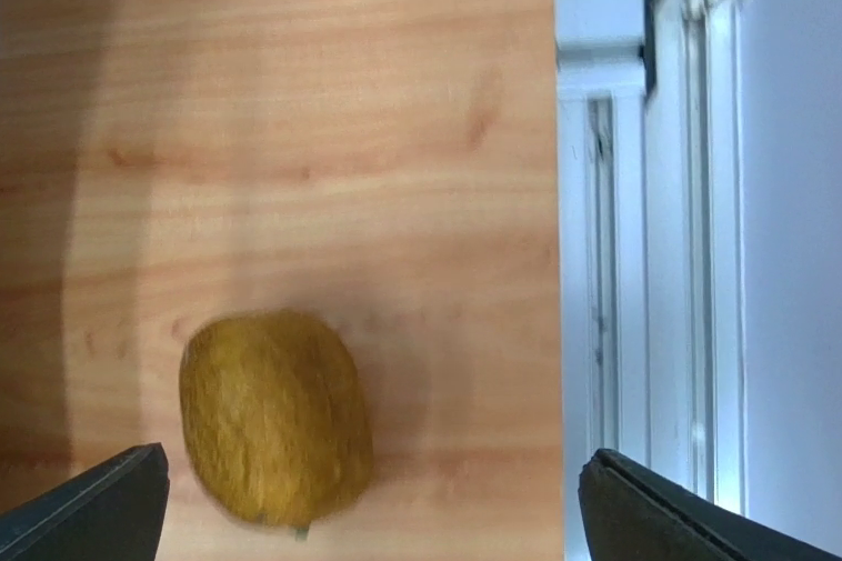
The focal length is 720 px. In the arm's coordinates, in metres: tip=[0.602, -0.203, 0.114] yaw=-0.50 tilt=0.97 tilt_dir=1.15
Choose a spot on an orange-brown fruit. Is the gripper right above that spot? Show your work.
Orange-brown fruit: at (269, 378)
Where the gripper would land: (401, 456)
Error right in the picture ≈ -0.030 m
Error up in the picture ≈ 0.022 m
Picture right, in the arm's axes = (cos(yaw), sin(yaw)) = (cos(-0.50), sin(-0.50)) = (0.878, -0.479)
Picture up, in the arm's axes = (-sin(yaw), cos(yaw)) = (0.479, 0.878)
Move = error right · picture right + error up · picture up = -0.030 · (0.878, -0.479) + 0.022 · (0.479, 0.878) = (-0.016, 0.034) m
Goal = tip + move = (0.602, -0.203) + (-0.016, 0.034) = (0.586, -0.169) m
Length of the move = √((-0.016)² + 0.034²) = 0.038 m
Lined up (within 0.02 m)? 0.038 ≥ 0.02, so no
